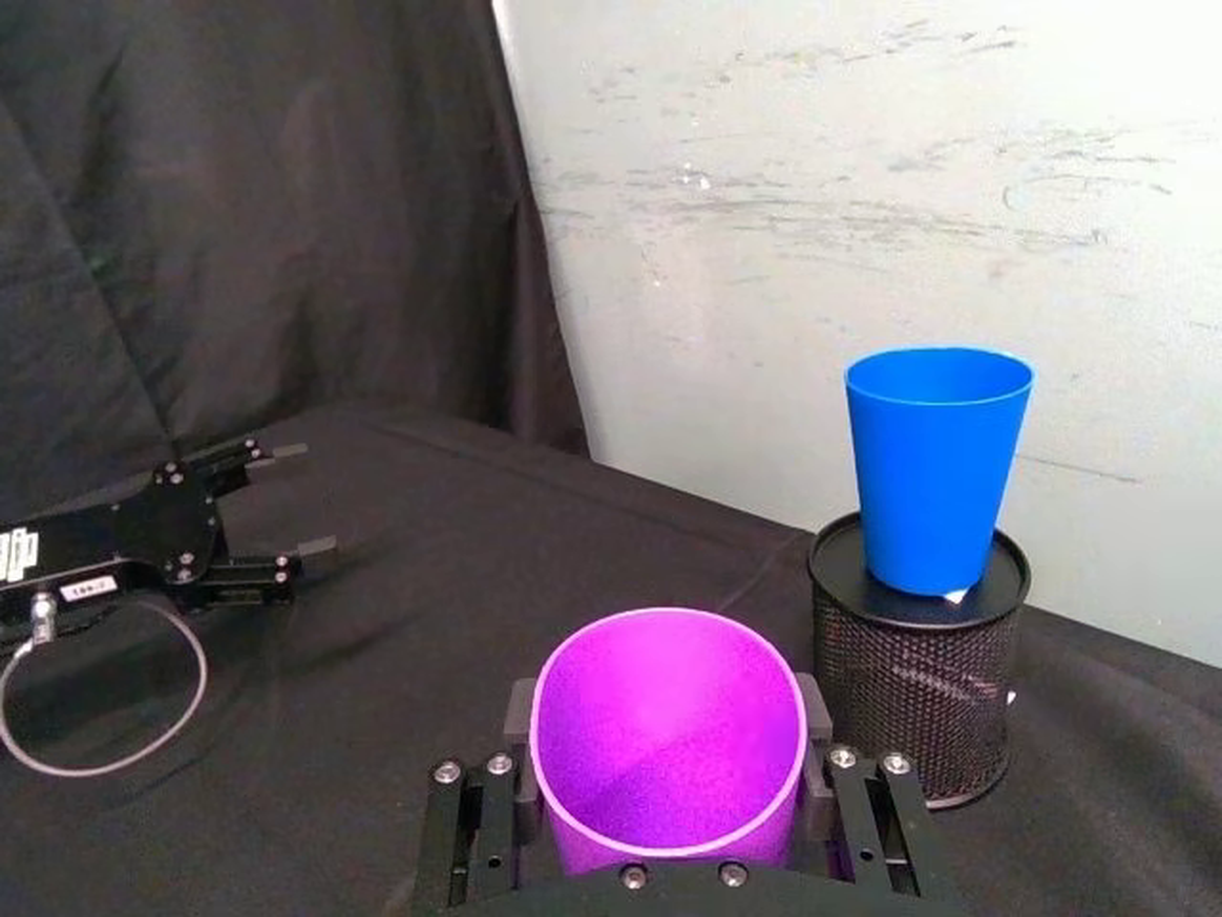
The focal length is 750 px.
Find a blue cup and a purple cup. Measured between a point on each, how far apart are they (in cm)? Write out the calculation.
Blue cup: pixel (936, 411), depth ≈ 24.6 cm
Purple cup: pixel (669, 715), depth ≈ 16.6 cm
Difference across the image ≈ 11.9 cm
Depth difference = 24.6 − 16.6 = 8.0 cm
Straight-line distance = √(difference across the image² + depth difference²) = √(11.9² + 8.0²) = 14.3 cm
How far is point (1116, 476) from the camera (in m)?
0.607
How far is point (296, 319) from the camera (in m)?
0.813
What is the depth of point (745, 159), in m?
0.741
